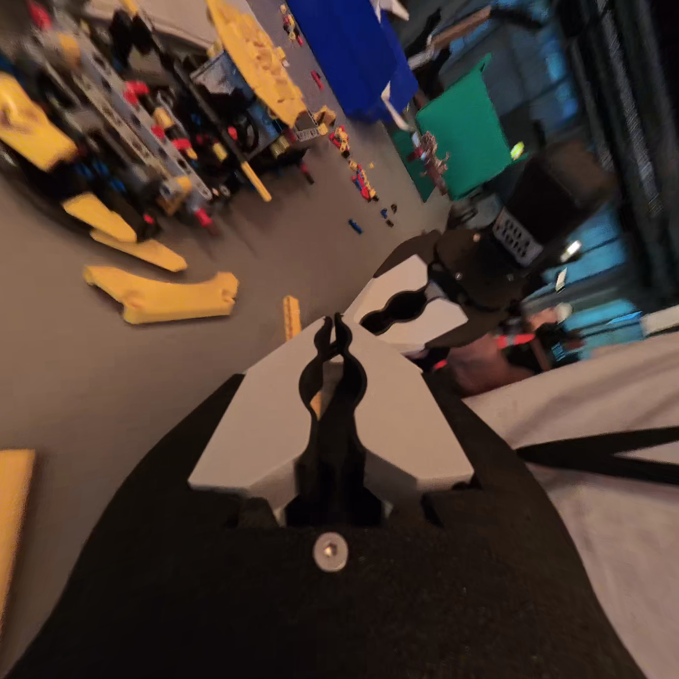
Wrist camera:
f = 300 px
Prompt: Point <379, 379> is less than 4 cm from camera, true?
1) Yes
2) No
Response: 2) No

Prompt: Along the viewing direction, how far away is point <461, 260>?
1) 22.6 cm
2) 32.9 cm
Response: 1) 22.6 cm

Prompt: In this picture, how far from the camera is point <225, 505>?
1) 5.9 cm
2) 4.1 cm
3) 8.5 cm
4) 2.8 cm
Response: 1) 5.9 cm

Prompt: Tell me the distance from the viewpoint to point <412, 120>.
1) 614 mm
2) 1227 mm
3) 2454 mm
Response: 2) 1227 mm

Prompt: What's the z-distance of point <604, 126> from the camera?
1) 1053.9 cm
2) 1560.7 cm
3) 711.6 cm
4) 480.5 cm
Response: 4) 480.5 cm

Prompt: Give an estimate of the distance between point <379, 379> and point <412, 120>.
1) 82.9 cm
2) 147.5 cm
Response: 2) 147.5 cm

